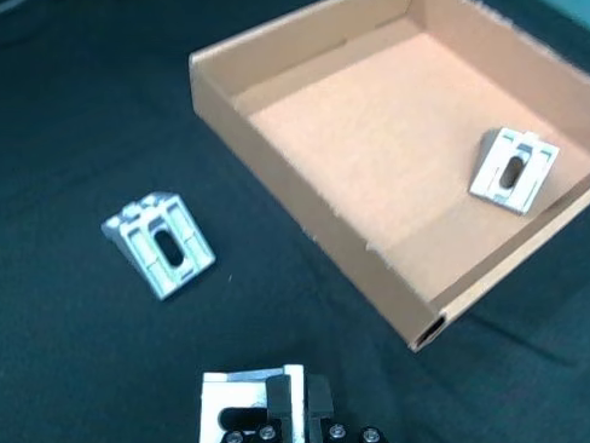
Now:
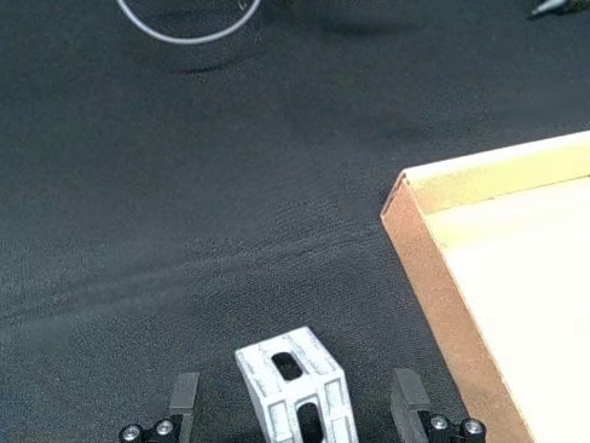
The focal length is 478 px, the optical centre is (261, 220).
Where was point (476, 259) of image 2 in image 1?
[273, 117]
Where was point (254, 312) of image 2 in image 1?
[111, 199]
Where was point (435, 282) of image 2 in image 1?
[236, 129]
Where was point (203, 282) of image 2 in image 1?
[63, 190]
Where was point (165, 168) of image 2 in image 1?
[6, 121]
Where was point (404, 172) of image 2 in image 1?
[190, 58]
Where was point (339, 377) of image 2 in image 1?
[176, 201]
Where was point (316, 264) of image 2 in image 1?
[152, 153]
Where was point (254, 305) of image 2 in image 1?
[109, 194]
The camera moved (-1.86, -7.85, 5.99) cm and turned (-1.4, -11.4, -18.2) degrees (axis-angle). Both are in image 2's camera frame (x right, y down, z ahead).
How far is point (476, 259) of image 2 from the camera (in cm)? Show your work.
Same point in image 1: (273, 117)
Lens distortion: small
Without the rotation = (273, 117) rotated by (1.4, 11.4, 18.2) degrees = (404, 126)
Disparity in y = 126 - 259 = -133 px
Pixels from centre = 126 - 220 = -94 px
Depth = (focal length × move down - pixels from centre × move ahead) / disparity = (478 × (-7.85) - (-94) × 5.99) / (-133) = (-3752.3 - (-563.06)) / (-133) = -3189.24 / (-133) = 24.0 cm
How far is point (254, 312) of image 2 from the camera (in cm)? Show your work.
Same point in image 1: (111, 199)
Lens distortion: small
Without the rotation = (111, 199) rotated by (1.4, 11.4, 18.2) degrees = (224, 159)
Disparity in y = 159 - 312 = -153 px
Pixels from centre = 159 - 220 = -61 px
Depth = (focal length × move down - pixels from centre × move ahead) / disparity = (478 × (-7.85) - (-61) × 5.99) / (-153) = (-3752.3 - (-365.39)) / (-153) = -3386.91 / (-153) = 22.1 cm
